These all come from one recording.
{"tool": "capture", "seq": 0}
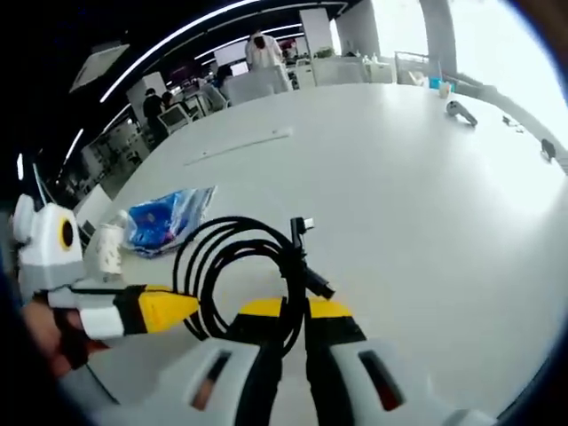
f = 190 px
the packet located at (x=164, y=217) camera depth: 9.9 inches.
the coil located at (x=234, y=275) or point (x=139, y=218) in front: The coil located at (x=234, y=275).
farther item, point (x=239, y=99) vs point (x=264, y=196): Point (x=239, y=99).
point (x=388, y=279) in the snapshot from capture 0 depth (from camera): 5.9 inches.
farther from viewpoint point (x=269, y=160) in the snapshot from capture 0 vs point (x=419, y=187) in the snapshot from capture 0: Point (x=269, y=160) in the snapshot from capture 0.
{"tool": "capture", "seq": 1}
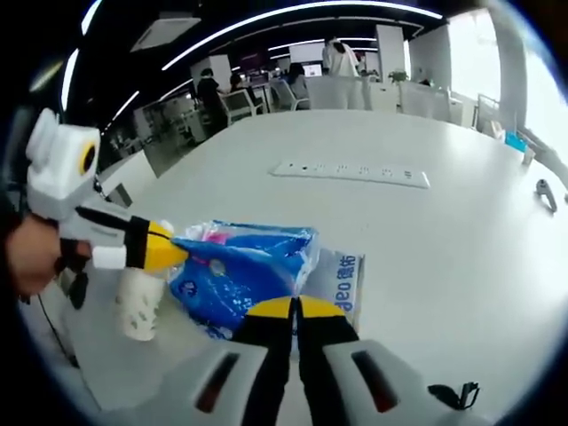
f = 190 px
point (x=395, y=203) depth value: 9.7 inches.
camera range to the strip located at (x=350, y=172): 12.6 inches.
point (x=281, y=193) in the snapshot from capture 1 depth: 12.1 inches.
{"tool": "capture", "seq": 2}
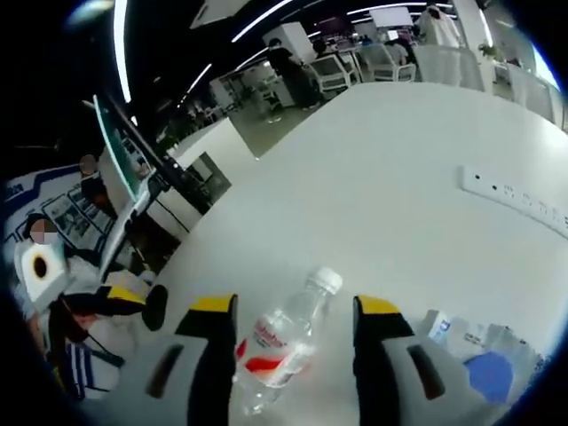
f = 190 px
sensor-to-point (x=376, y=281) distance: 6.6 inches.
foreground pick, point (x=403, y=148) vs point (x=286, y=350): Point (x=286, y=350).
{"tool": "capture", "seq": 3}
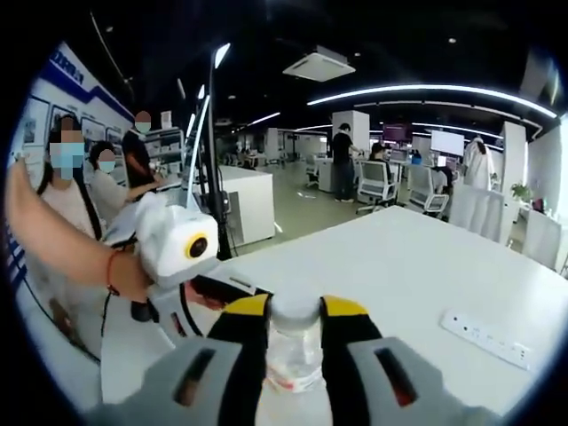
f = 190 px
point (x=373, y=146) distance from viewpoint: 95.7 inches.
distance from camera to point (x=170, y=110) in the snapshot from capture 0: 74.1 inches.
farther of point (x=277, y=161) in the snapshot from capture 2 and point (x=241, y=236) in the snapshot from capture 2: Point (x=277, y=161) in the snapshot from capture 2.
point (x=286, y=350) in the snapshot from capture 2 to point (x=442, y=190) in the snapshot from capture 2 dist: 10.1 inches.
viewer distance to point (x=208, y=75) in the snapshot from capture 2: 142.8 inches.
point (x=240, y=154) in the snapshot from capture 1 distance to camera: 18.7 inches.
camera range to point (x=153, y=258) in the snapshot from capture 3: 4.8 inches.
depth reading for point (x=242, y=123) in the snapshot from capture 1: 31.9 inches.
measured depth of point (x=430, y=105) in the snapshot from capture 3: 129.8 inches.
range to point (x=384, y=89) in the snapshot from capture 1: 78.3 inches.
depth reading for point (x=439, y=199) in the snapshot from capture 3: 74.1 inches.
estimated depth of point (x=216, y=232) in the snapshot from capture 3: 6.5 inches.
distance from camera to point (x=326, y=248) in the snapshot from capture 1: 8.3 inches.
